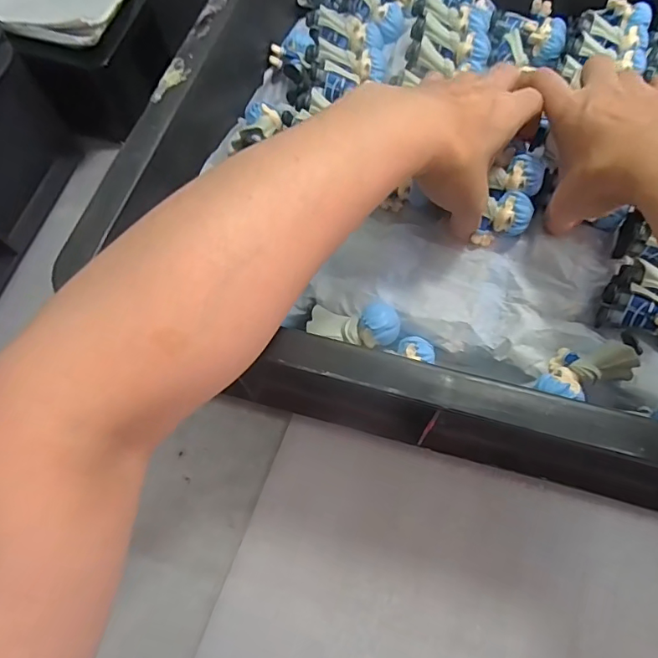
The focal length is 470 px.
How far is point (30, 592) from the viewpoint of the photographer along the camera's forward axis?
0.423 ft

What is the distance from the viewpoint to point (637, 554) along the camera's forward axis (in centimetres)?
28.2

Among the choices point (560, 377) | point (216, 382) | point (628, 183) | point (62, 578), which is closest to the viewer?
point (62, 578)

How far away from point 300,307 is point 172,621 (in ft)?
0.71

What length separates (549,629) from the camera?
272mm

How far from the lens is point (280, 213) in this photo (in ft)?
0.62

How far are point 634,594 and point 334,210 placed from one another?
299mm

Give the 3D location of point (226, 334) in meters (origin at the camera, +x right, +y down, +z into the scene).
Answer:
(-0.039, 0.003, 0.184)

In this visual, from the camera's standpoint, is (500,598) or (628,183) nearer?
(628,183)

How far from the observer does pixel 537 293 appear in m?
0.31

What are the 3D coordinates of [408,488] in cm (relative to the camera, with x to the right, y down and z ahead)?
(5.6, 11.1, 31.2)

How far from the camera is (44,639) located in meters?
0.13

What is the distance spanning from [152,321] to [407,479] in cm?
21.7

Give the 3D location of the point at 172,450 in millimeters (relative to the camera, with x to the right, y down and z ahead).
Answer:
(-110, 88, 336)

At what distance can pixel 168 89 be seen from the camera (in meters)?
0.32

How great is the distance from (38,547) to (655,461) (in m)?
0.24

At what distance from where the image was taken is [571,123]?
0.29 metres

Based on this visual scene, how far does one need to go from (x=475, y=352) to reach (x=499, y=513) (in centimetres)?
11.3

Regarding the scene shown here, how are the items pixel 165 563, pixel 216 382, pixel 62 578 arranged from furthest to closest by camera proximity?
pixel 165 563 > pixel 216 382 > pixel 62 578

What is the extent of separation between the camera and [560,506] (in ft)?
0.99

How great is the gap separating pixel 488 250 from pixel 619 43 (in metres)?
0.21

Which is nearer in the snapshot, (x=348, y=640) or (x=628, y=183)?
(x=628, y=183)
